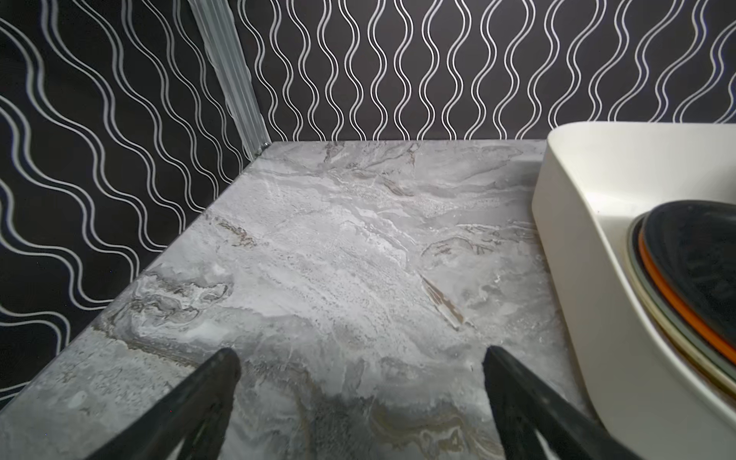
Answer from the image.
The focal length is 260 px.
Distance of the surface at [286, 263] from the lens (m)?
0.252 meters

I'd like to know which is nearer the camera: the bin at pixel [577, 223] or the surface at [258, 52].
the bin at pixel [577, 223]

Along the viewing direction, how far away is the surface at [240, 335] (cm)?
20.1 centimeters

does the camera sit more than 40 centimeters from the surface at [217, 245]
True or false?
false

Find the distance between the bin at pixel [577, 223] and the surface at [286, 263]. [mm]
233 millimeters

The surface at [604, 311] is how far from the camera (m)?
0.128 meters

